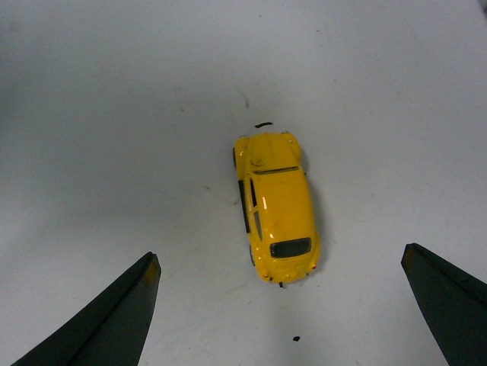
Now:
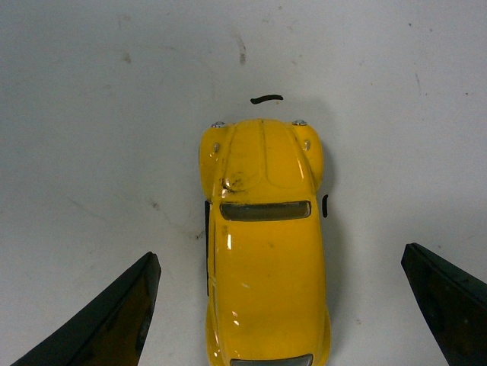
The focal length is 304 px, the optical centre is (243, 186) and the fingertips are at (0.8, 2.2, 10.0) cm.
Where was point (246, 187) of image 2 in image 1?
[263, 163]
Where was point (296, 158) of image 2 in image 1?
[287, 147]
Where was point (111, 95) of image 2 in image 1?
[175, 130]
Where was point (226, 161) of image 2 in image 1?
[251, 152]
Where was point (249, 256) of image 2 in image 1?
[272, 192]
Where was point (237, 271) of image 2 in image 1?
[269, 202]
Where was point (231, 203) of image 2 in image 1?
[258, 171]
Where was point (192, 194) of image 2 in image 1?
[229, 180]
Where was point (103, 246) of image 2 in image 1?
[180, 214]
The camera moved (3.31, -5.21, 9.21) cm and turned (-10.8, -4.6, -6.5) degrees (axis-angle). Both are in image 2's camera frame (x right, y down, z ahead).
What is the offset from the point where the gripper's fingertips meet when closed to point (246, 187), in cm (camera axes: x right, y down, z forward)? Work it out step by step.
Same point in image 1: (263, 163)
Lens distortion: small
Corrected for the turn = (263, 163) rotated by (10.8, 4.6, 6.5) degrees = (295, 107)
Shift in y = 107 - 187 = -80 px
Pixels from centre = 107 - 186 = -79 px
Depth = (focal length * move down - pixels from centre * move ahead) / shift = (304 * (-5.21) - (-79) * 9.21) / (-80) = (-1583.84 - (-727.59)) / (-80) = -856.25 / (-80) = 10.7 cm
Right of the camera = (x - centre x) * depth / focal length = (246 - 243) * 10.7 / 304 = 0.1 cm
Down from the camera = (y - centre y) * depth / focal length = (187 - 186) * 10.7 / 304 = 0.0 cm
From the fingertips = (right, down, depth) - fingertips = (0.1, 0.0, 10.7) - (0.8, 2.2, 10.0) = (-0.7, -2.2, 0.7) cm
If I closed now, would that point be between the fingertips? no
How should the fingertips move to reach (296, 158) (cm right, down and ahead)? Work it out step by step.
Same point in image 1: (287, 147)
Lens distortion: small
Corrected for the turn = (287, 147) rotated by (10.8, 4.6, 6.5) degrees = (322, 93)
Shift in y = 93 - 158 = -65 px
Pixels from centre = 93 - 186 = -93 px
Depth = (focal length * move down - pixels from centre * move ahead) / shift = (304 * (-5.21) - (-93) * 9.21) / (-65) = (-1583.84 - (-856.53)) / (-65) = -727.31 / (-65) = 11.2 cm
Right of the camera = (x - centre x) * depth / focal length = (296 - 243) * 11.2 / 304 = 2.0 cm
Down from the camera = (y - centre y) * depth / focal length = (158 - 186) * 11.2 / 304 = -1.0 cm
From the fingertips = (right, down, depth) - fingertips = (2.0, -1.0, 11.2) - (0.8, 2.2, 10.0) = (1.2, -3.2, 1.2) cm
If I closed now, would that point be between the fingertips? no
